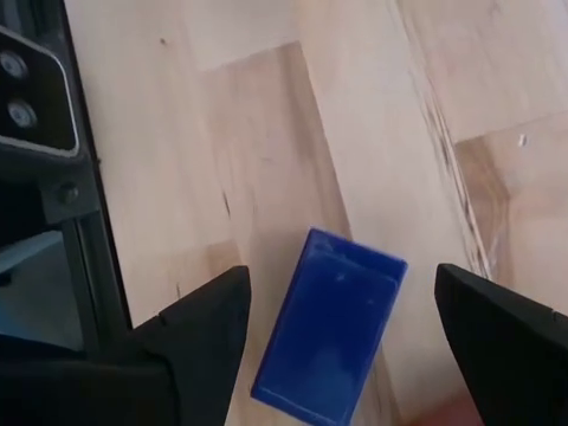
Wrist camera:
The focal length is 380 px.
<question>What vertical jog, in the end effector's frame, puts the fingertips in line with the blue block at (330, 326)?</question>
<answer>Move 2.4 cm down.</answer>
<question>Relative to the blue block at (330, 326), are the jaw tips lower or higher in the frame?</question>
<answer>The jaw tips are higher in the frame.</answer>
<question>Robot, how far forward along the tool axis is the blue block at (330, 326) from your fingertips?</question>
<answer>1.0 cm ahead.</answer>
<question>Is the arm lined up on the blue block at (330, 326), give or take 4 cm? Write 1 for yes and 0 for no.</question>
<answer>1</answer>
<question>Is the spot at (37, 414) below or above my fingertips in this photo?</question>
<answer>In the photo, the spot at (37, 414) is below the fingertips.</answer>
